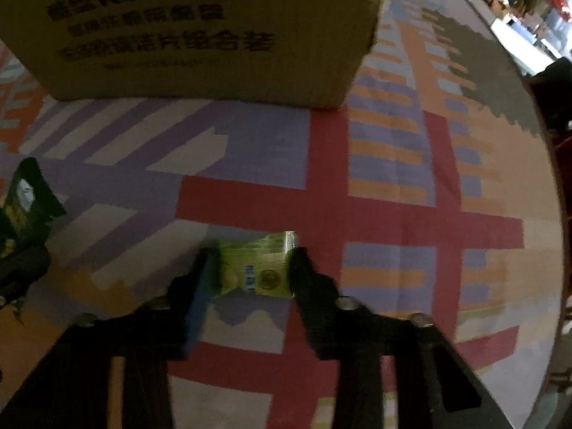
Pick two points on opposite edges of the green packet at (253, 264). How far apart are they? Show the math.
Actual size ≈ 3.2 cm
Edges: (220, 264), (288, 264)
Apparent size = 288 - 220 = 68 px
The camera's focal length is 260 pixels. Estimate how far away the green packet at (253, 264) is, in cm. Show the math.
Distance = focal length × actual size / apparent size = 260 × 3.2 / 68 = 12.2 cm
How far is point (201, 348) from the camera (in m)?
0.112
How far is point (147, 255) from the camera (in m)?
0.130
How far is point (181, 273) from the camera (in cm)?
12.6
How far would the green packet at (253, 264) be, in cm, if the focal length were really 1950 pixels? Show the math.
Distance = focal length × actual size / apparent size = 1950 × 3.2 / 68 = 91.8 cm
